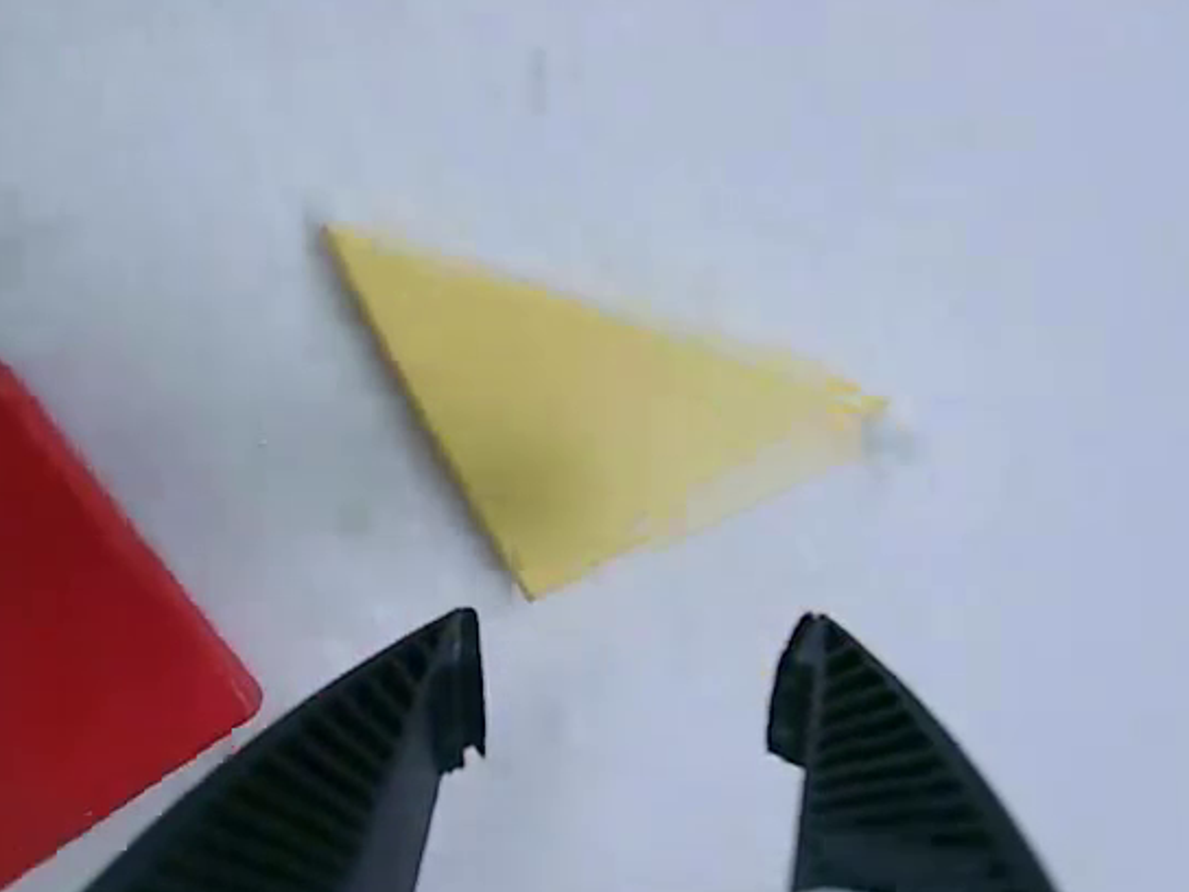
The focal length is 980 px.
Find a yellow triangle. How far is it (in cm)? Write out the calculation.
Location: (580, 425)
Edge pixels: (525, 596), (607, 310)
Size in the image = √((607 − 525)² + (596 − 310)²) = 298 px
Actual size ≈ 5.0 cm
Distance from the camera = focal length × actual size / size in the image = 980 × 5.0 / 298 = 16.4 cm
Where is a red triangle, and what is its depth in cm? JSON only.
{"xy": [53, 635], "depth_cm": 15.8}
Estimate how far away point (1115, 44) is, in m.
0.16
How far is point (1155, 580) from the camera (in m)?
0.18
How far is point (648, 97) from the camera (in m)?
0.15
